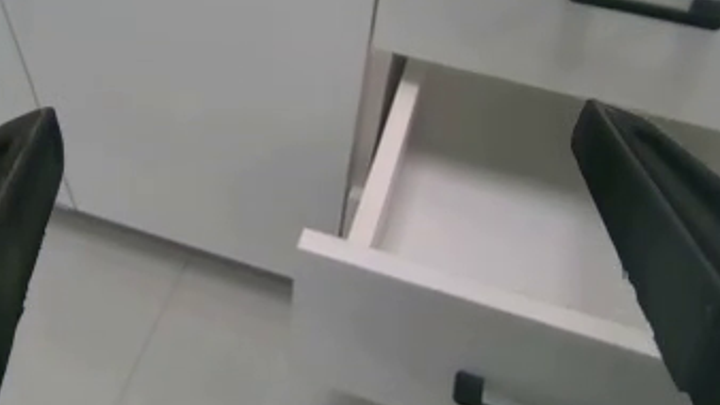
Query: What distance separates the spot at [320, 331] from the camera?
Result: Depth: 56.0 cm.
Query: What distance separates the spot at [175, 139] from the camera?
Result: Depth: 77.7 cm.
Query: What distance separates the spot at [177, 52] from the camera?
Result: Depth: 66.6 cm.
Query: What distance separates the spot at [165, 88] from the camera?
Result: Depth: 71.2 cm.
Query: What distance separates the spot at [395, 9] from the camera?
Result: Depth: 57.0 cm.
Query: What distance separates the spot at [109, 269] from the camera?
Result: Depth: 103.7 cm.
